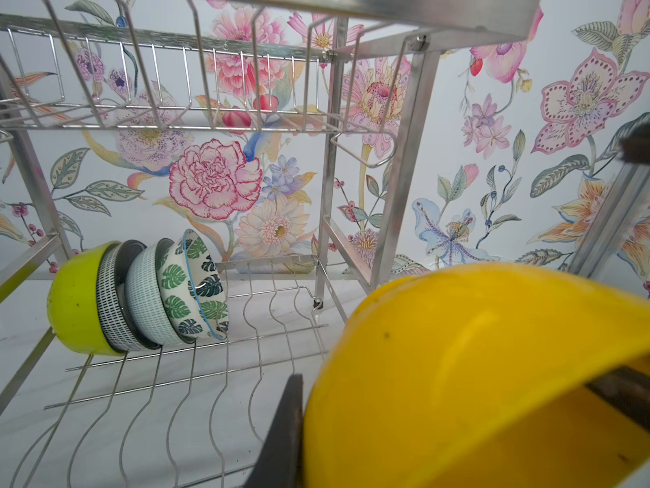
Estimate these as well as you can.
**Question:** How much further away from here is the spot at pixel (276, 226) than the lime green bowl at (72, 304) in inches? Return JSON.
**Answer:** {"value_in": 11.3}

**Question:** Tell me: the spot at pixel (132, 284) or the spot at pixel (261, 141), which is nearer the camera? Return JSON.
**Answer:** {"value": "spot at pixel (132, 284)"}

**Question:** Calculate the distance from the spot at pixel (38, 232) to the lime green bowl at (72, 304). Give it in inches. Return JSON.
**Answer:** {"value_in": 14.7}

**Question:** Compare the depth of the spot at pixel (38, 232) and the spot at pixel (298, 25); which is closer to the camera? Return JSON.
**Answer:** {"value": "spot at pixel (298, 25)"}

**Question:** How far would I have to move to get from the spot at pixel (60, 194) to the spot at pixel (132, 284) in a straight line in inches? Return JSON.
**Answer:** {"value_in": 13.5}

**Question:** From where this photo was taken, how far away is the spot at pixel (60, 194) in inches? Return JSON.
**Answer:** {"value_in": 17.4}

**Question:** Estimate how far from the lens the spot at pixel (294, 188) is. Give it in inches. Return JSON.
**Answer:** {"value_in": 19.4}

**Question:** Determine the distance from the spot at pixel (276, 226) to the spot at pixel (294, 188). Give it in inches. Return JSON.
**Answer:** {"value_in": 3.0}

